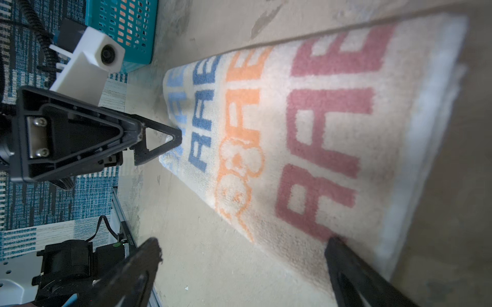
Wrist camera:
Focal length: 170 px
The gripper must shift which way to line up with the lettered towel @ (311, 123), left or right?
right
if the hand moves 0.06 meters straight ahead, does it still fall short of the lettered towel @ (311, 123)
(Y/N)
N
